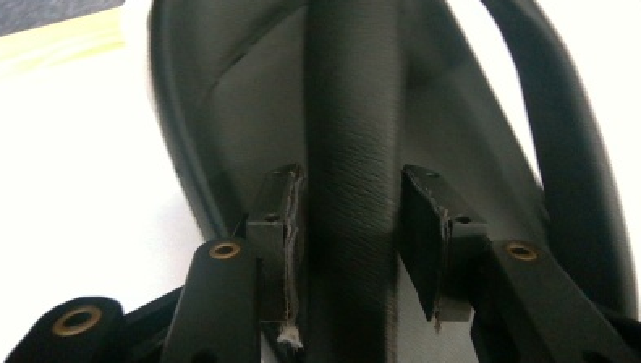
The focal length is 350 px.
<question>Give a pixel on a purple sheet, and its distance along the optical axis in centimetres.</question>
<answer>purple sheet not visible</answer>
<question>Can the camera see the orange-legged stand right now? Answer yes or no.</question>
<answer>no</answer>
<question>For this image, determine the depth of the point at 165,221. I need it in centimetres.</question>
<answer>28.7 centimetres</answer>
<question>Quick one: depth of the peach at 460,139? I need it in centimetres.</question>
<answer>not visible</answer>
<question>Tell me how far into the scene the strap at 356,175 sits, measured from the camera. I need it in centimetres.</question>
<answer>8.5 centimetres</answer>
